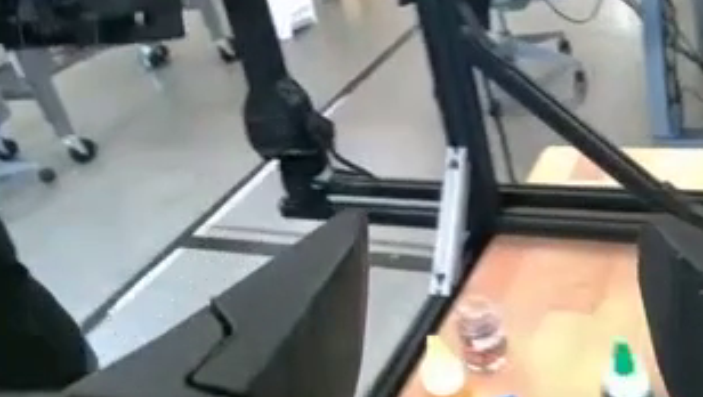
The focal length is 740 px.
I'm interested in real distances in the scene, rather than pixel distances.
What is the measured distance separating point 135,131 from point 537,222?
10.999ft

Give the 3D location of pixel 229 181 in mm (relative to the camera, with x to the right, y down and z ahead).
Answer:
(-480, -76, 3071)

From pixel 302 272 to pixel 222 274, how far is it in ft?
8.09

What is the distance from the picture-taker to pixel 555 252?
757mm

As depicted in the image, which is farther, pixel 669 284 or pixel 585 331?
pixel 585 331

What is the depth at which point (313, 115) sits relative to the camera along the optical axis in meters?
0.91

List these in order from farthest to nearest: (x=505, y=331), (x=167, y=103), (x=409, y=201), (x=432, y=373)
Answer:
(x=167, y=103), (x=409, y=201), (x=505, y=331), (x=432, y=373)

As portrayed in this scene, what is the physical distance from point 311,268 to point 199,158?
334.4 centimetres

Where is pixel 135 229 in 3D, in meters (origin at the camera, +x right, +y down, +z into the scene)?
(-0.803, 0.107, 2.943)

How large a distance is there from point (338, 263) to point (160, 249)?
8.999 ft

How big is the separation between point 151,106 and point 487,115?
355.6 centimetres

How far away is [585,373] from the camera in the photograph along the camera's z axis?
0.61m

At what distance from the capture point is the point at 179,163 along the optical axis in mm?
3372

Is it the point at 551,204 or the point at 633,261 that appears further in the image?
the point at 551,204

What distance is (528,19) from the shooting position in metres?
3.44

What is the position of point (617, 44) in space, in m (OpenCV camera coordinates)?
(1.199, -0.691, 3.181)

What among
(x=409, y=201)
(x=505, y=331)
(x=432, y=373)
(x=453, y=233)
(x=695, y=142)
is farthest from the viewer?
(x=695, y=142)

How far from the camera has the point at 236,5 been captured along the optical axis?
33.23 inches

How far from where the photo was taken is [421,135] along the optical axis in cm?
288.9

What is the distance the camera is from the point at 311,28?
448.4 cm

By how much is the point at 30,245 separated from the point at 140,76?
1.85 meters

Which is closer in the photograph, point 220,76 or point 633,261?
point 633,261

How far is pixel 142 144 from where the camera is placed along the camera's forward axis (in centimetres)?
368.1
